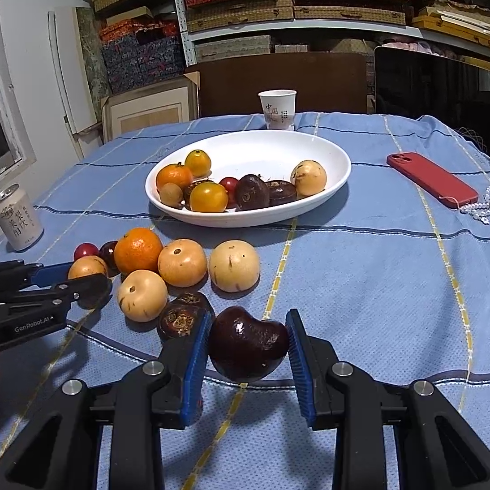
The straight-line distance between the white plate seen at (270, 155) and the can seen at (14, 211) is 0.396 metres.
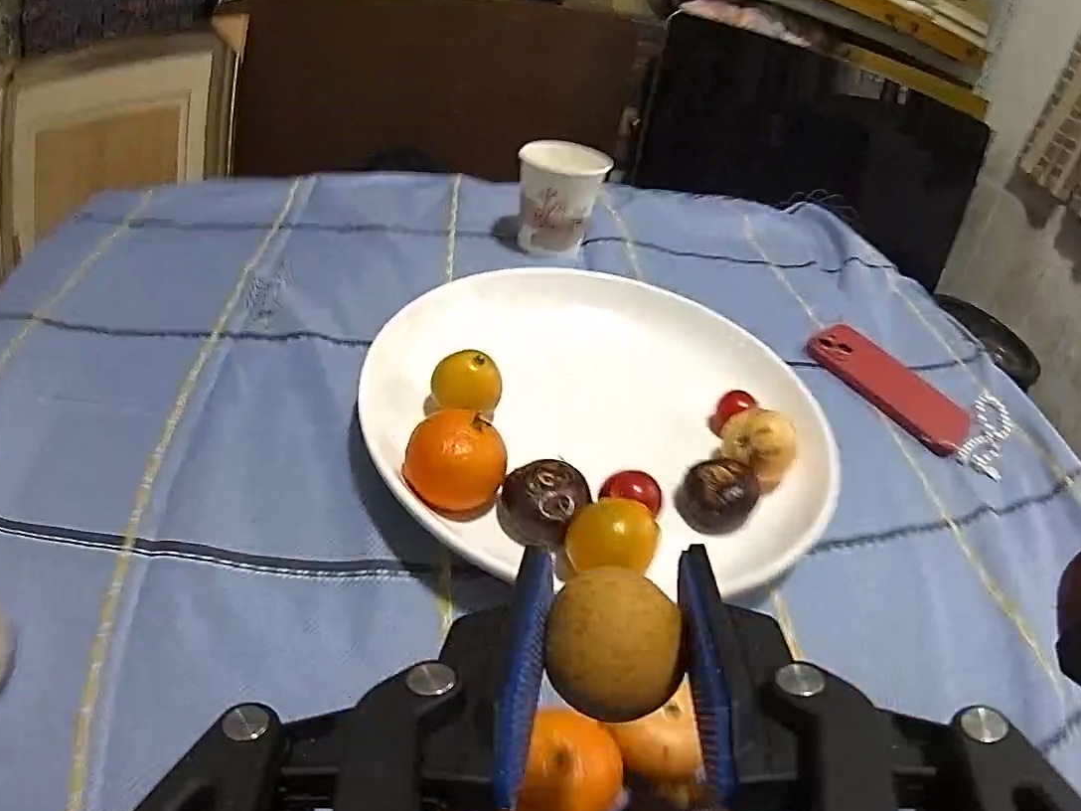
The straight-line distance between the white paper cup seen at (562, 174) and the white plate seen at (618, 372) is 0.168 metres.
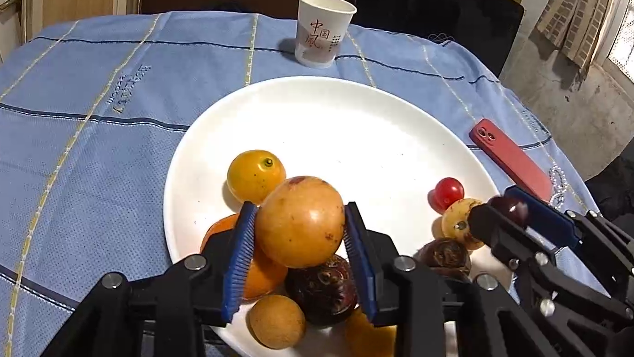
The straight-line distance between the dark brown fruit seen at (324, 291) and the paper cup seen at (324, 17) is 0.274 metres.
